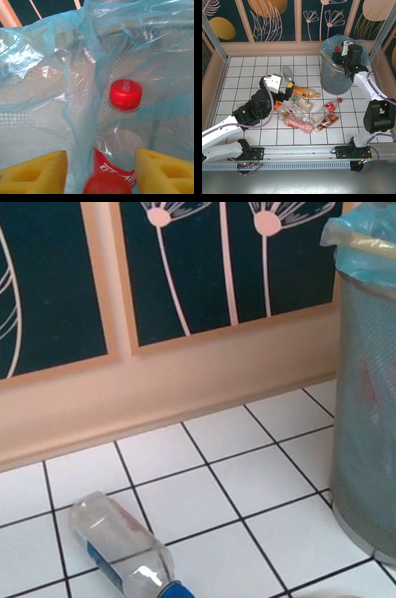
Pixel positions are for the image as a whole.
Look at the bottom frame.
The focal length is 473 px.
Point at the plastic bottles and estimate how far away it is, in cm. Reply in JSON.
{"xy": [120, 550], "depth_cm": 47.0}
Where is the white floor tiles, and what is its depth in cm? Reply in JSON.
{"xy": [13, 562], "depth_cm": 50.7}
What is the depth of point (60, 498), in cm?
58.1
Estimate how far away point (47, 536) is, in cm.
53.3
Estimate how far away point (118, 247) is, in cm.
56.7
